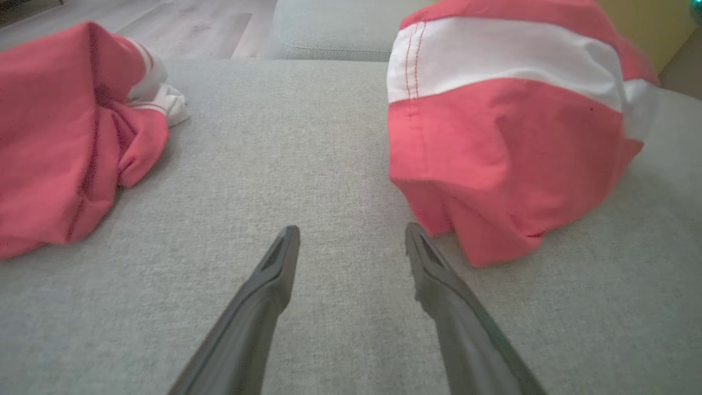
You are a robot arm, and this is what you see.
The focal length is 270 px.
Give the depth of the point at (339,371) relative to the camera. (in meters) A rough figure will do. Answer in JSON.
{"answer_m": 0.12}
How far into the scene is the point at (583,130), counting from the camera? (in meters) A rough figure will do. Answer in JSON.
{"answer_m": 0.13}
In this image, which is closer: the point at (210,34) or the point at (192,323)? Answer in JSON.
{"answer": "point at (192,323)"}
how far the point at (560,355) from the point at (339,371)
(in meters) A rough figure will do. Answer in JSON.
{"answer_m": 0.11}
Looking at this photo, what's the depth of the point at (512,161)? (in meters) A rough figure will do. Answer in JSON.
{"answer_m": 0.13}
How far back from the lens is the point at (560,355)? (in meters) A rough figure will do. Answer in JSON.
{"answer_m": 0.13}
